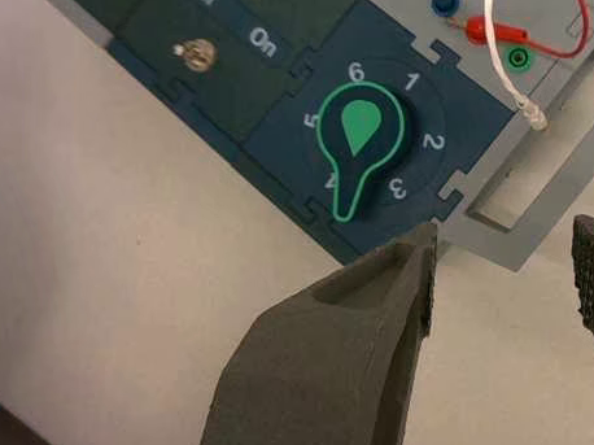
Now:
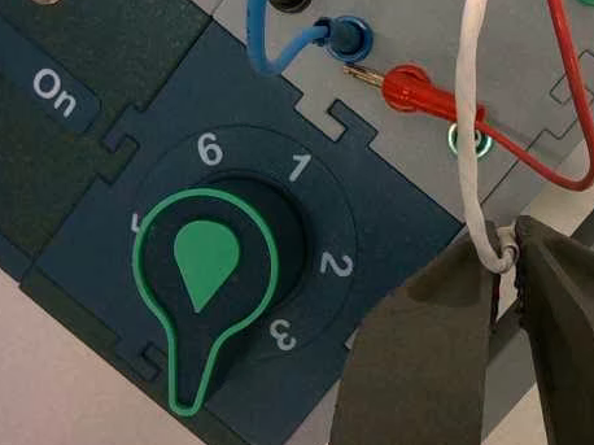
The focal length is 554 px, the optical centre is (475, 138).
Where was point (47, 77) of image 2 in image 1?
[259, 33]
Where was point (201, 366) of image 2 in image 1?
[354, 189]
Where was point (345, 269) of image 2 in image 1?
[439, 144]
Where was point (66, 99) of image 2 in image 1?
[270, 45]
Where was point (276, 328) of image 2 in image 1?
[394, 184]
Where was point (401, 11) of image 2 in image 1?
out of view
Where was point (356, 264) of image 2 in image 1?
[446, 141]
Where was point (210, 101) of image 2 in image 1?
[358, 43]
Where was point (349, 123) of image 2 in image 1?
[443, 53]
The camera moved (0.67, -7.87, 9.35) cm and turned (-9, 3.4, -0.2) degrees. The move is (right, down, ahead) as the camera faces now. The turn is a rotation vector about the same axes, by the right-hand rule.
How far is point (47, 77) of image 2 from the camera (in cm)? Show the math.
Match in image 1: (259, 33)
Lens distortion: too large to triangulate
Depth by eye ≈ 17.1 cm
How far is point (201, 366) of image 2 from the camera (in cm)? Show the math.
Match in image 1: (354, 189)
Lens distortion: small
Corrected for the turn = (354, 189) rotated by (9, -3.4, 0.2) degrees = (319, 101)
Disparity in y = 101 - 366 = -265 px
Pixels from centre = 101 - 138 = -37 px
Depth = (focal length * move down - pixels from centre * move ahead) / disparity = (554 * (-7.87) - (-37) * 9.35) / (-265) = (-4359.98 - (-345.95)) / (-265) = -4014.03 / (-265) = 15.1 cm
